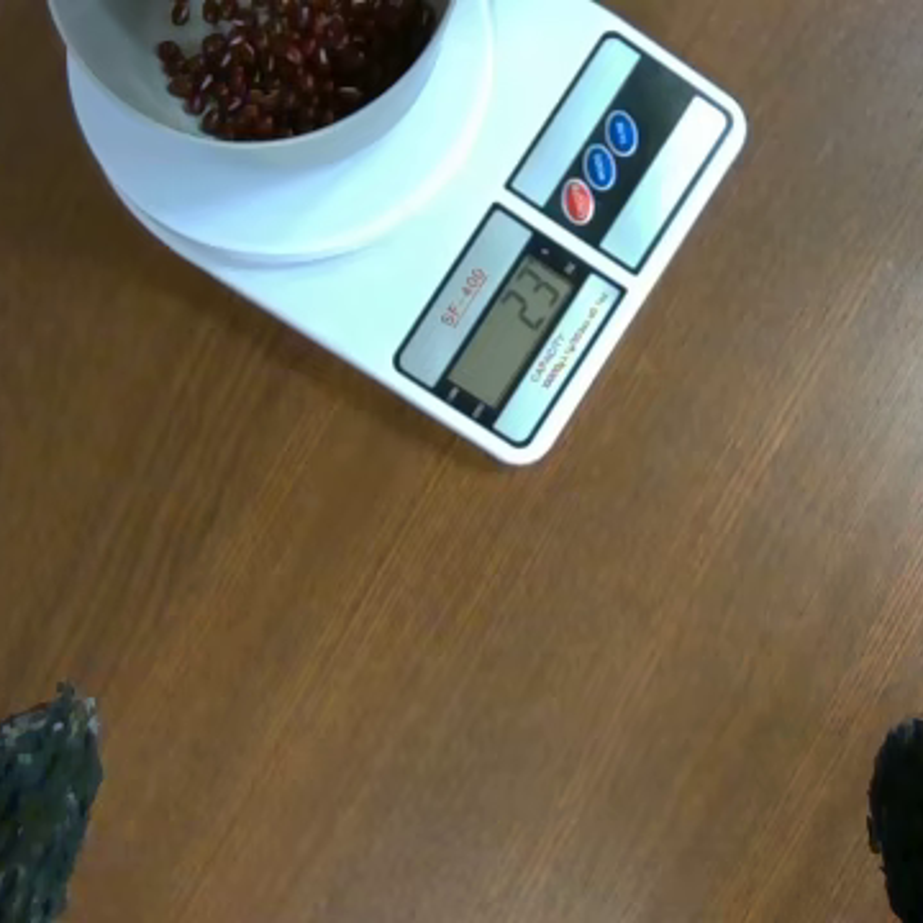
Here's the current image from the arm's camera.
From the current fingertip position, the scale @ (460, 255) is reached by moving 1.3 cm left, 1.0 cm up and 22.0 cm forward.
The depth of the display is 29.1 cm.
For alignment with the display, the direction of travel is right.
